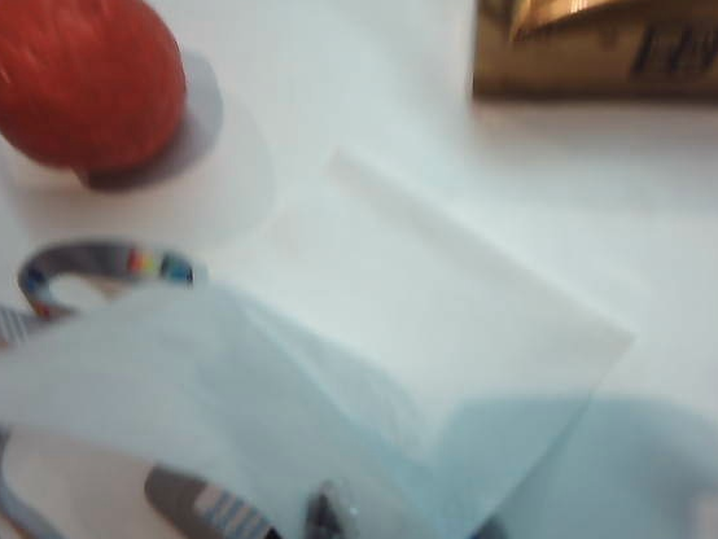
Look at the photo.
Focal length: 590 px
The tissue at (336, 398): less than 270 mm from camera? yes
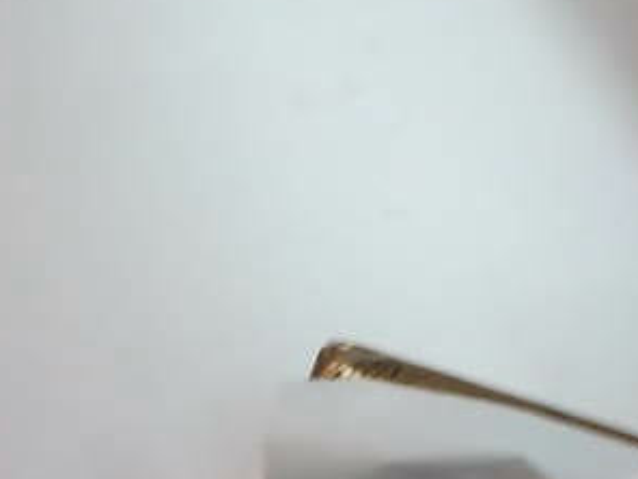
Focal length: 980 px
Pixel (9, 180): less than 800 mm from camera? yes
